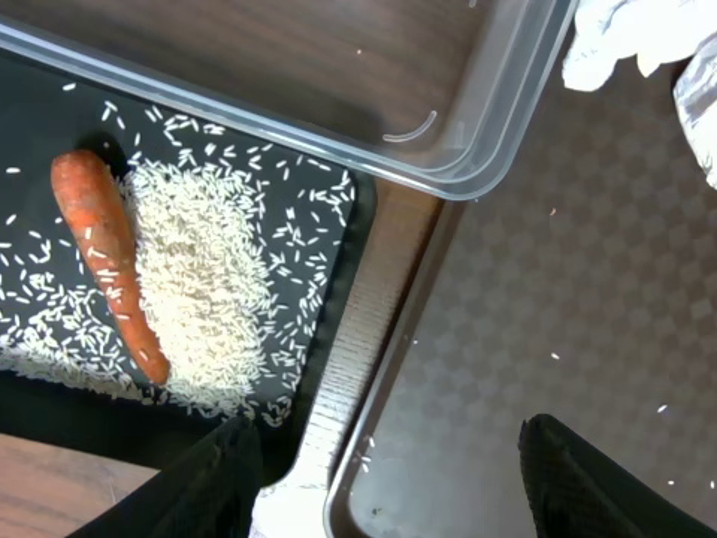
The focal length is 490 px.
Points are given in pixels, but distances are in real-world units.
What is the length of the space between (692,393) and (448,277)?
178mm

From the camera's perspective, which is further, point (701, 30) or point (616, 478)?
point (701, 30)

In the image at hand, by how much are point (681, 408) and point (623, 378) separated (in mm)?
47

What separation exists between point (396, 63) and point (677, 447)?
0.297 m

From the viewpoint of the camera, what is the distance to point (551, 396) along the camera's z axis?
294mm

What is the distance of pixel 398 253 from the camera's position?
0.272 metres

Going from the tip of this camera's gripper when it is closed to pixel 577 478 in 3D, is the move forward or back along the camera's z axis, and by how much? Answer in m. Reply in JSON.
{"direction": "back", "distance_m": 0.027}

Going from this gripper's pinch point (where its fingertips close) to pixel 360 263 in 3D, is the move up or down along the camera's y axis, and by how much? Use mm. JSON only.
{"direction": "up", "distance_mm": 37}

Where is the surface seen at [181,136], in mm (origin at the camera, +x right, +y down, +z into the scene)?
(-91, -68, 255)

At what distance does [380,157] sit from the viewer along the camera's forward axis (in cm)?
16.9

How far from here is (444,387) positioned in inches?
11.48

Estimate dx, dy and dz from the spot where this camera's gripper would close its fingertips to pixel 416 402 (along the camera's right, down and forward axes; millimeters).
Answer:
(31, 48, 199)

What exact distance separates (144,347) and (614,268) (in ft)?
0.877

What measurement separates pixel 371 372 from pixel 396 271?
6.4cm

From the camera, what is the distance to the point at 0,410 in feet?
0.874

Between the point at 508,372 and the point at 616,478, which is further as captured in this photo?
the point at 508,372

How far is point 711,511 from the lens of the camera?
1.035 ft

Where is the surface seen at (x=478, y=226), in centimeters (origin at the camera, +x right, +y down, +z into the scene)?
(6.7, -2.4, 26.8)

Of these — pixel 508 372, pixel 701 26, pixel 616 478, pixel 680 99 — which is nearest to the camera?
pixel 616 478

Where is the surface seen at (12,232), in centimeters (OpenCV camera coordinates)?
(-18.3, -1.9, 26.6)

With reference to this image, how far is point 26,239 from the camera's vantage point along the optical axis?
0.876ft

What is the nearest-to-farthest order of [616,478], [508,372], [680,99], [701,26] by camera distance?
[616,478], [701,26], [680,99], [508,372]

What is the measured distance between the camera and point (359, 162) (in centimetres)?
16.8

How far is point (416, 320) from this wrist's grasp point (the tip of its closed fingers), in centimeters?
18.8

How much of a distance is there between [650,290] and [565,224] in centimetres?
6.9

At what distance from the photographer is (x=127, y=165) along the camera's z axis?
25.8 cm
